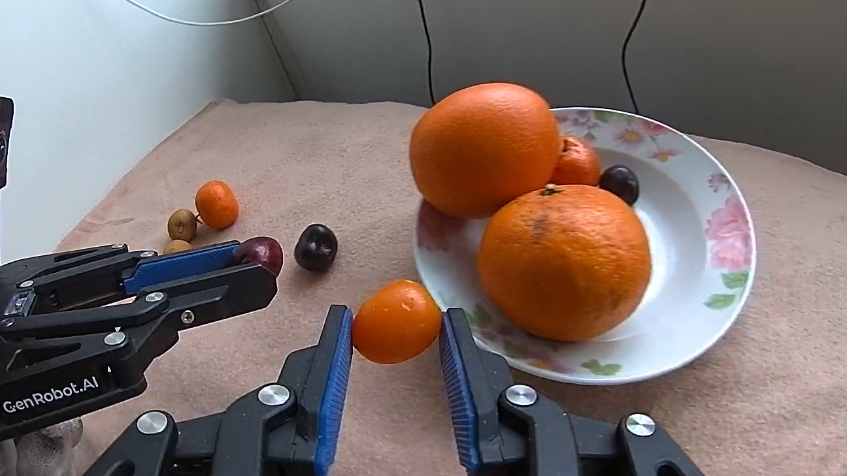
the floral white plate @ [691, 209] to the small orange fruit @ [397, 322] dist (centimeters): 17
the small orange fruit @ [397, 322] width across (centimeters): 3
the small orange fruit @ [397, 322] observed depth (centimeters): 11
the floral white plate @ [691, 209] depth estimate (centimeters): 17
